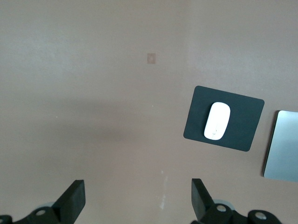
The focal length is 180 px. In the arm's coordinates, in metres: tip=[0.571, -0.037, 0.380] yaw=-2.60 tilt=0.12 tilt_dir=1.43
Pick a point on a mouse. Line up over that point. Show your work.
Mouse: at (217, 120)
Where the gripper would land: (156, 111)
Offset right in the image ≈ 0.174 m
Offset up in the image ≈ -0.024 m
Image right, in the arm's axes = (cos(yaw), sin(yaw)) = (cos(-2.60), sin(-2.60)) = (-0.857, -0.516)
Image up, in the arm's axes = (-sin(yaw), cos(yaw)) = (0.516, -0.857)
Move = offset right × image right + offset up × image up = 0.174 × (-0.857, -0.516) + (-0.024) × (0.516, -0.857) = (-0.162, -0.069) m
Target = tip + move = (0.571, -0.037) + (-0.162, -0.069) = (0.409, -0.106) m
Distance to move = √((-0.162)² + (-0.069)²) = 0.176 m
Lined up before the move (within 0.02 m)? 0.176 ≥ 0.02, so no
